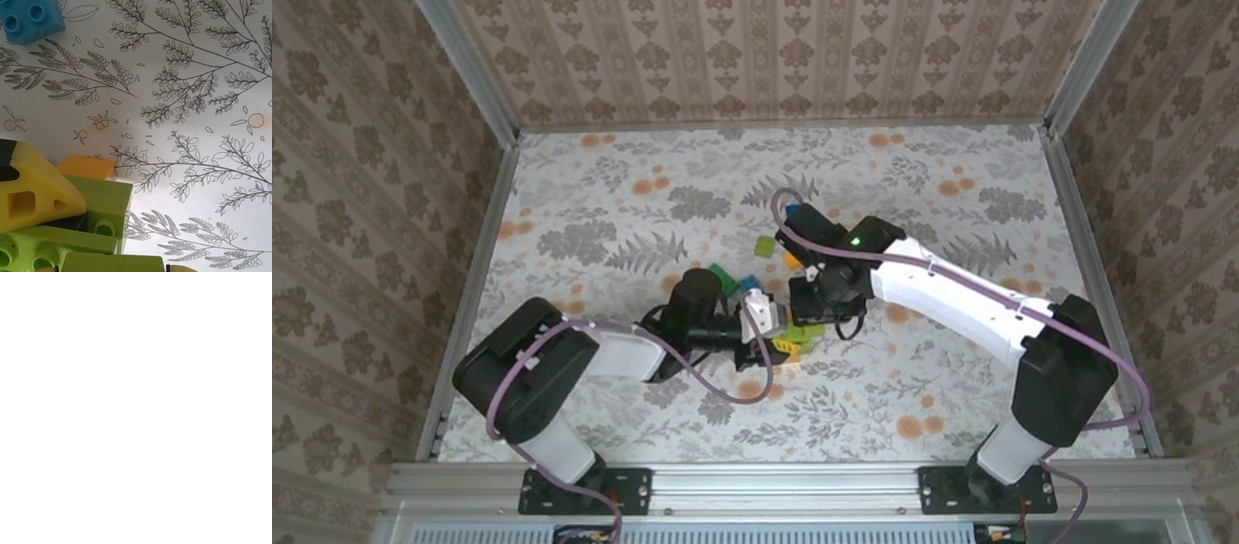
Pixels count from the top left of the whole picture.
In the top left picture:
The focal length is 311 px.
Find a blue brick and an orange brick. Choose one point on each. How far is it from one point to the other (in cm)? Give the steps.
Blue brick: at (22, 4), depth ≈ 17.3 cm
Orange brick: at (85, 168), depth ≈ 18.8 cm
Difference in the image plane ≈ 9.9 cm
Depth difference = 18.8 - 17.3 = 1.5 cm
Distance = √(difference in the image plane² + depth difference²) = √(9.9² + 1.5²) = 10.0 cm
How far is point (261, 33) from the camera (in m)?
0.174
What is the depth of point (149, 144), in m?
0.202
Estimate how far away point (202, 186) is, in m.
0.203
